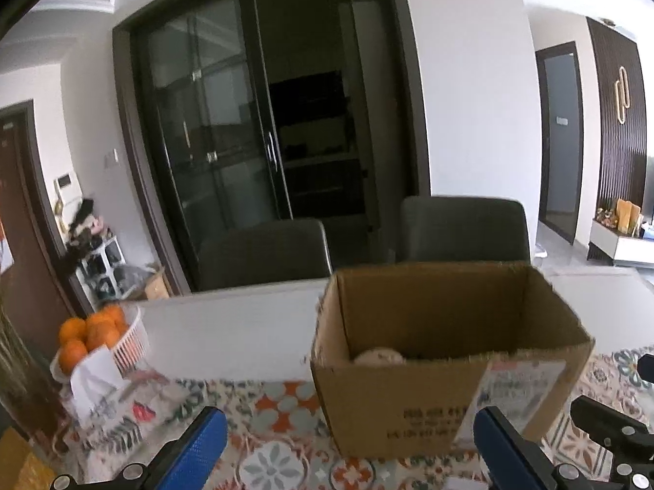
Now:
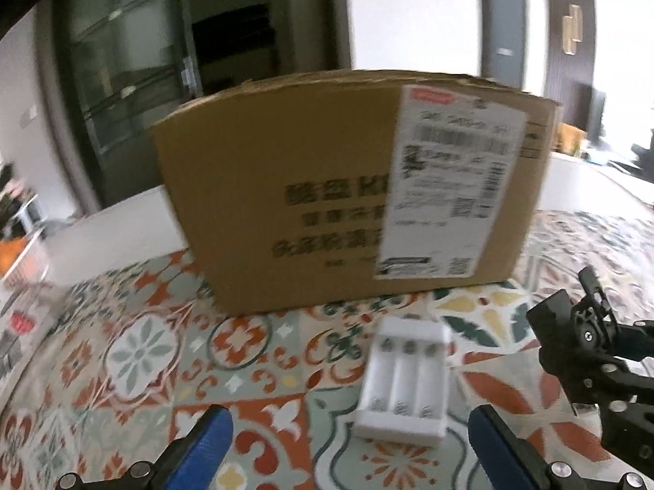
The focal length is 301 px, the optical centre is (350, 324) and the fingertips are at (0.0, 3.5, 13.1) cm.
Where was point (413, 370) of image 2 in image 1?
out of view
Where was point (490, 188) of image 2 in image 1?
[532, 404]
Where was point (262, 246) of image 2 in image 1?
[381, 433]
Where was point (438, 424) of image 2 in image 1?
out of view
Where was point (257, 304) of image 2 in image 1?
[366, 453]
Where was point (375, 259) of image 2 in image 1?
[451, 440]
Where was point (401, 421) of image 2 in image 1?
out of view
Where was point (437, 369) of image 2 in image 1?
out of view
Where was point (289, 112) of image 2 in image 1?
[413, 379]
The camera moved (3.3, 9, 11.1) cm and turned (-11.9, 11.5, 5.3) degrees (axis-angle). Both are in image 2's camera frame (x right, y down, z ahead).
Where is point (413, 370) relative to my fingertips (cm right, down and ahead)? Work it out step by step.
Match in image 1: out of view, so can't triangulate
Depth ≈ 17.3 cm
Right of the camera = (x - centre x) · depth / focal length = (413 - 350) · 17.3 / 301 = 3.6 cm
Down from the camera = (y - centre y) · depth / focal length = (370 - 324) · 17.3 / 301 = 2.6 cm
From the fingertips = (right, down, depth) - fingertips = (3.6, 2.6, 17.3) - (0.0, 3.5, 13.1) = (3.6, -0.9, 4.2) cm
Between the fingers? no
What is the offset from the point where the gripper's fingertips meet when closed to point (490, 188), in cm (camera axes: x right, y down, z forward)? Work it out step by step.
Match in image 1: (532, 404)
Lens distortion: too large to triangulate
Depth ≈ 15.5 cm
Right of the camera ≈ 8.5 cm
Down from the camera ≈ -8.2 cm
From the fingertips = (right, down, depth) - fingertips = (8.5, -8.2, 15.5) - (0.0, 3.5, 13.1) = (8.5, -11.7, 2.4) cm
Between the fingers? no
